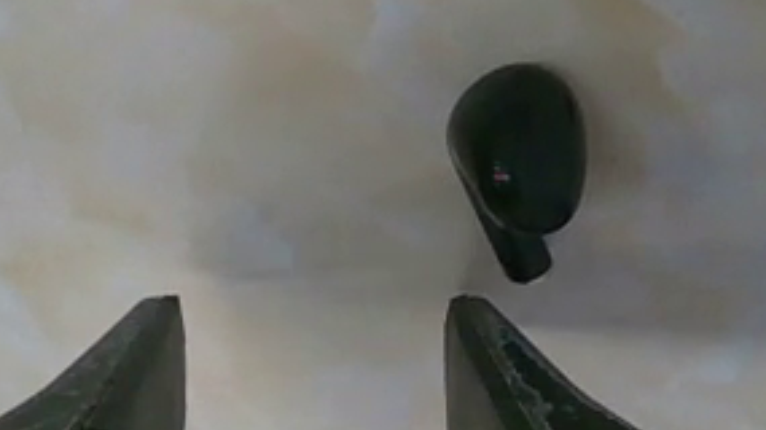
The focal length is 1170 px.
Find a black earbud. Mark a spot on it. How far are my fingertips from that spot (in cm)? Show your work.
Where the fingertips would meet: at (313, 324), depth ≈ 14.9 cm
Black earbud: at (514, 127), depth ≈ 12.6 cm
Ahead = object depth − fingertip depth = 12.6 − 14.9 = -2.3 cm
Right of the fingertips ≈ 2.2 cm
Down from the fingertips ≈ -2.4 cm
Total distance = √(ahead² + right² + down²) = √((-2.3)² + 2.2² + (-2.4)²) = 4.0 cm
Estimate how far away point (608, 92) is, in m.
0.130
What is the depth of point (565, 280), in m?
0.148
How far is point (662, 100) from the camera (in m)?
0.129
